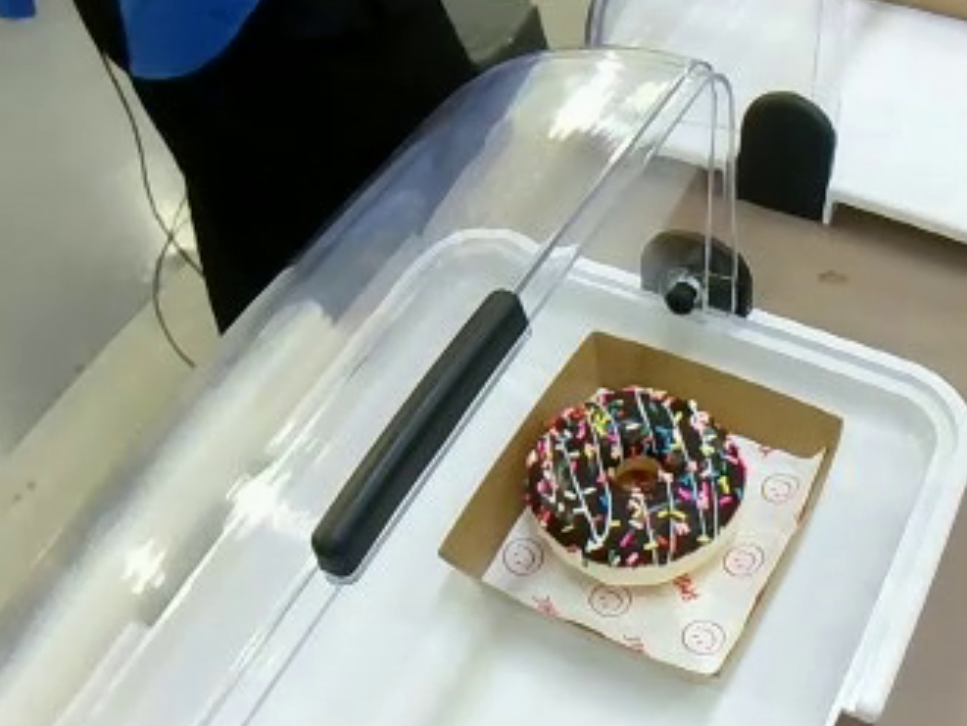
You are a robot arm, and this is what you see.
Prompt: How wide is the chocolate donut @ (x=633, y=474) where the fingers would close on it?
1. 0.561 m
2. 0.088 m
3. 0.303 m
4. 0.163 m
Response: 2

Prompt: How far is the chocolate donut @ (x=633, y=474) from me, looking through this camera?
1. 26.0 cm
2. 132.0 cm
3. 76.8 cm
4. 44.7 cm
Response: 4

